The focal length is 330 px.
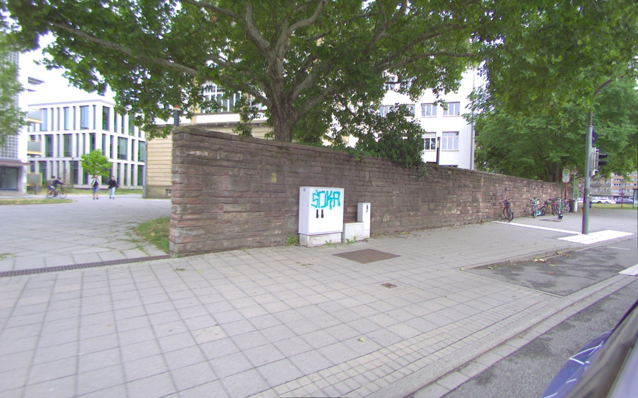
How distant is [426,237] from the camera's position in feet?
31.5

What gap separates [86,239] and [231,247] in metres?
3.28

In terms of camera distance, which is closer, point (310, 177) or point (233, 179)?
point (233, 179)

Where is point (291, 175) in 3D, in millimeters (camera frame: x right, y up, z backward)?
(-532, 437, -7736)

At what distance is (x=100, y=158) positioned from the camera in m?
40.8

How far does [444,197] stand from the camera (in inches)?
495

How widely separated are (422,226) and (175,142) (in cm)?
862

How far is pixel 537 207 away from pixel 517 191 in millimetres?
4492

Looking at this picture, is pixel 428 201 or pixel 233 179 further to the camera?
pixel 428 201

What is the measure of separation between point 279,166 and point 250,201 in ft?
3.50

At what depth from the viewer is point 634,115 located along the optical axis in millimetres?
24805

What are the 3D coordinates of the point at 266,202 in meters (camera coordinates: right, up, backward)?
(-1.07, -0.14, -7.32)

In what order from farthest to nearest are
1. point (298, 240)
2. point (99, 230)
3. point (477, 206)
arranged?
point (477, 206), point (99, 230), point (298, 240)

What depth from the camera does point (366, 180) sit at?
952 cm

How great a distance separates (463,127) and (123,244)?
35079mm

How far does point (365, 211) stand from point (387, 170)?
1802mm

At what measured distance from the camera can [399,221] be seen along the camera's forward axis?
10.7 meters

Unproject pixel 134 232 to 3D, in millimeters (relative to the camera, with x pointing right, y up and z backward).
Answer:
(-4607, -904, -8432)

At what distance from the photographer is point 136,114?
14590 millimetres

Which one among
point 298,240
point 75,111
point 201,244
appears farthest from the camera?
point 75,111

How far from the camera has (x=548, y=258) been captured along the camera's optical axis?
26.3 ft

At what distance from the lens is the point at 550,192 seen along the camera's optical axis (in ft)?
77.9

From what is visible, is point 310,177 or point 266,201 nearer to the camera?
point 266,201
